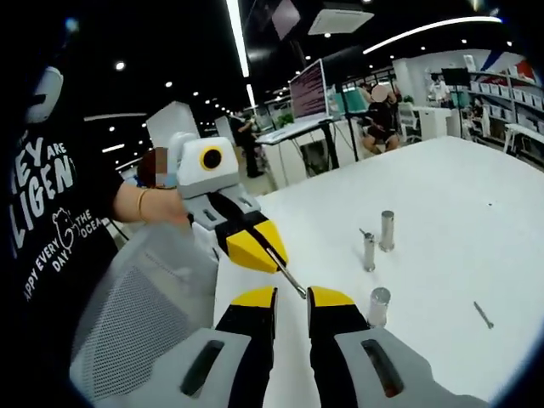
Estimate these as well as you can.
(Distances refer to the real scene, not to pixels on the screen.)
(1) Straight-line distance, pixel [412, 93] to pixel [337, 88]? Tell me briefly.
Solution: Straight line: 165.1 in.
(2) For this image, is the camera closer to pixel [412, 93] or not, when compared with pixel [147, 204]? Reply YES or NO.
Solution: NO.
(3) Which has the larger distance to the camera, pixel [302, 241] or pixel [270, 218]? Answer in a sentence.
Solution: Pixel [270, 218] is further.
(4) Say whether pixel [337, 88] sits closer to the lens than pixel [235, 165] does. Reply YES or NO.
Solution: NO.
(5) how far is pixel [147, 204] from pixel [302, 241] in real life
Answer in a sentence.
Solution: That's roughly 12.3 in.
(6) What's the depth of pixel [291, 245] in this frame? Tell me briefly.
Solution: Roughly 13.2 in from the viewpoint.
